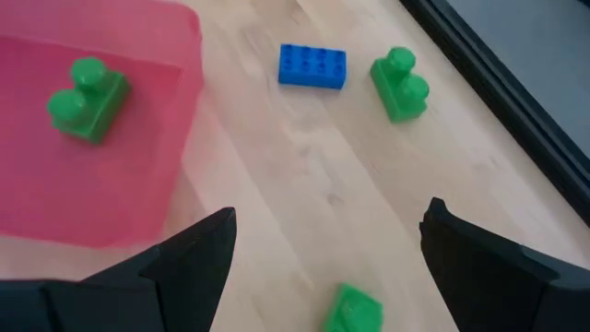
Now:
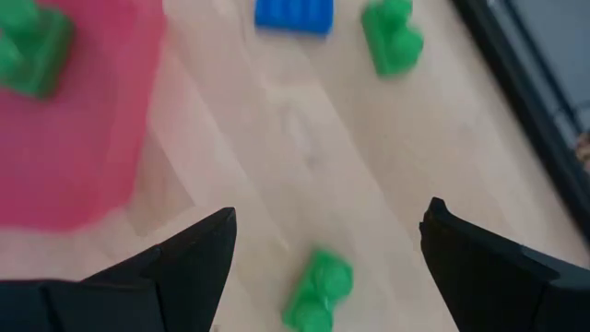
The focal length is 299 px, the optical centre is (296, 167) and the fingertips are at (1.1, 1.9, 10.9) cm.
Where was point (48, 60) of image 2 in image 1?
[106, 110]
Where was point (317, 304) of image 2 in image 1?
out of view
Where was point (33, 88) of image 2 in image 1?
[91, 133]
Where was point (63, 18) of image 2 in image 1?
[123, 78]
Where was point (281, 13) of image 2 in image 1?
[301, 70]
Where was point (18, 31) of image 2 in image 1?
[88, 87]
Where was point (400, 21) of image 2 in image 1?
[405, 70]
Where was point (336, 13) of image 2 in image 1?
[349, 69]
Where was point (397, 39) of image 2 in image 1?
[404, 85]
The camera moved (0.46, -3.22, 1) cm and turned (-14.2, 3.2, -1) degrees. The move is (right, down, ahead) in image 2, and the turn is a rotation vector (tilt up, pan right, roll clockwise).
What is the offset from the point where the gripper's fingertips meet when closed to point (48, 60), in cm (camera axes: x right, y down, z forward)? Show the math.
Same point in image 1: (106, 110)
Lens distortion: small
With the camera's turn undone = (106, 110) rotated by (14.2, -3.2, 1) degrees = (65, 19)
Parallax in y = 19 − 60 = -41 px
Pixels from centre = 19 − 167 = -148 px
Depth = (focal length × move down − pixels from centre × move ahead) / parallax = (299 × (-3.22) − (-148) × 1) / (-41) = (-962.78 − (-148)) / (-41) = -814.78 / (-41) = 19.9 cm
Right of the camera ≈ -16.8 cm
Down from the camera ≈ -7.3 cm
From the fingertips = (right, down, depth) − fingertips = (-16.8, -7.3, 19.9) − (1.1, 1.9, 10.9) = (-17.9, -9.2, 9.0) cm
Between the fingers? no
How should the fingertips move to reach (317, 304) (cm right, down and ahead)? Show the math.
Same point in image 1: out of view, so can't triangulate
Estimated depth ≈ 21.1 cm
Right of the camera = (x − centre x) × depth / focal length = (317 − 296) × 21.1 / 299 = 1.5 cm
Down from the camera = (y − centre y) × depth / focal length = (304 − 167) × 21.1 / 299 = 9.7 cm
From the fingertips = (right, down, depth) − fingertips = (1.5, 9.7, 21.1) − (1.1, 1.9, 10.9) = (0.4, 7.8, 10.2) cm
Between the fingers? no
